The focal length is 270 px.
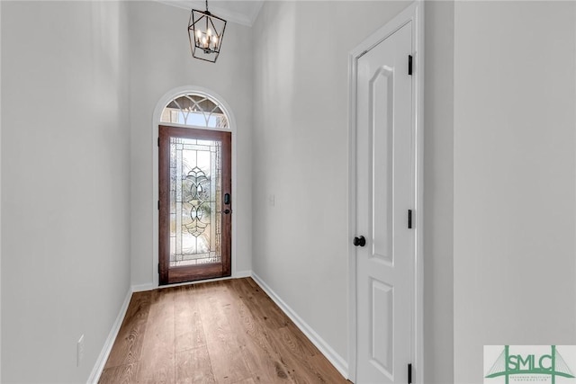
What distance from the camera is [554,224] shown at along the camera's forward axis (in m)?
0.86

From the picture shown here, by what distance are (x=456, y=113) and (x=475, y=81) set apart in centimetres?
13

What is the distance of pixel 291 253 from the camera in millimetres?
2693

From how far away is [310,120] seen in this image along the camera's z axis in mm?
2287

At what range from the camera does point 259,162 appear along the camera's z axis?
360 cm

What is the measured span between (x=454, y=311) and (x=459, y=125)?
781 mm

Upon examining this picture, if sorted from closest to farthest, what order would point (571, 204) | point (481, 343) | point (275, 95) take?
1. point (571, 204)
2. point (481, 343)
3. point (275, 95)

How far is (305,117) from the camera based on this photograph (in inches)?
93.4

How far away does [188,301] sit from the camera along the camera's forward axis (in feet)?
9.89

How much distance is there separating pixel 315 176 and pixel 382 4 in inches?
47.5

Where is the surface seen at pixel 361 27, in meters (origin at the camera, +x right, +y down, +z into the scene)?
(0.46, -1.03, 1.69)

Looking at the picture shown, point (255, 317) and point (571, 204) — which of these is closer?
point (571, 204)

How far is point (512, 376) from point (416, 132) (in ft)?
3.48

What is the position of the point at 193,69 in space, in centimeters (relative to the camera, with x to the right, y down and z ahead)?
(-126, -162, 359)

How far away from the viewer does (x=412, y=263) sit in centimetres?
135

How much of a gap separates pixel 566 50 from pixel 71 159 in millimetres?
2079

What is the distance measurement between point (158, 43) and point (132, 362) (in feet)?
11.4

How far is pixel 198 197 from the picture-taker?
3627mm

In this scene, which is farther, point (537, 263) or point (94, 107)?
point (94, 107)

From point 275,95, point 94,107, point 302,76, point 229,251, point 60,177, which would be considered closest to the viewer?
point 60,177

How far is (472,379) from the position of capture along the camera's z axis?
1.09 meters

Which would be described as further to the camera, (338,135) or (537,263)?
(338,135)

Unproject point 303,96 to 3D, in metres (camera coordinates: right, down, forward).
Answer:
(0.14, -0.85, 2.41)
